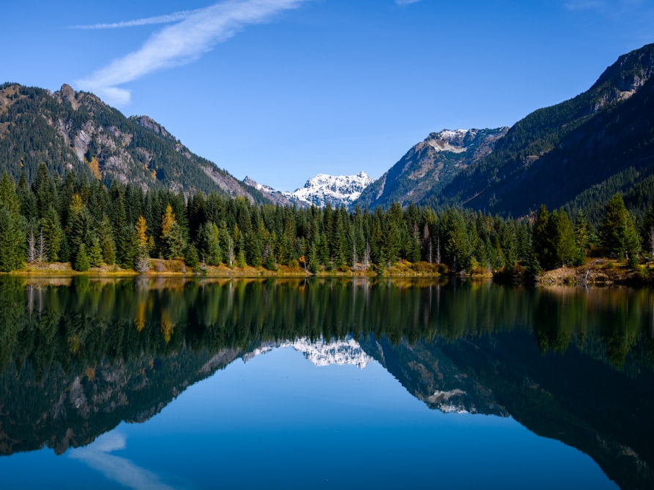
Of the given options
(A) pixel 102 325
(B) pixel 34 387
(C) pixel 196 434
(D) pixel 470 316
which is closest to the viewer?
(C) pixel 196 434

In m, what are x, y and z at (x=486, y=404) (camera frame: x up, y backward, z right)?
(-6.47, -22.31, 6.50)

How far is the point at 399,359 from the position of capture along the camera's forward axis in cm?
3125

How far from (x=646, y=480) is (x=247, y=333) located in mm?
28387

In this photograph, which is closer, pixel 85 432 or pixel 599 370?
pixel 85 432

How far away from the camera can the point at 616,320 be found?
42487mm

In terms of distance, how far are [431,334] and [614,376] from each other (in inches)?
617

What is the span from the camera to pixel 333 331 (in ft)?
131

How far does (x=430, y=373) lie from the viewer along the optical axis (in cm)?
2746

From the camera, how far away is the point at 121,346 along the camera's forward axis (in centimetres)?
3148

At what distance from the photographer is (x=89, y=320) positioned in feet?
134

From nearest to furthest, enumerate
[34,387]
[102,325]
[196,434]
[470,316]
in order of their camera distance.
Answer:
[196,434] < [34,387] < [102,325] < [470,316]

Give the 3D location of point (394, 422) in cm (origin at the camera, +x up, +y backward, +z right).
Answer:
(-644, -1993, 243)

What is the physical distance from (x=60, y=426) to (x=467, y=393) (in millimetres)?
15916

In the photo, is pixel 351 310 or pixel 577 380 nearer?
pixel 577 380

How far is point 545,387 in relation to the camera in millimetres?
23367

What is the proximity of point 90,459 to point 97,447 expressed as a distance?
41.6 inches

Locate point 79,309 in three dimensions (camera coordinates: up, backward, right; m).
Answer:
(-5.61, -48.23, -21.61)

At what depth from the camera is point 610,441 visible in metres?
17.0

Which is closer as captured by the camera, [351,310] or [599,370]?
[599,370]

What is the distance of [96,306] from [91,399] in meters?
31.4

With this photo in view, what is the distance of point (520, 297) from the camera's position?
68257mm

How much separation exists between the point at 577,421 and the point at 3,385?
2212 centimetres
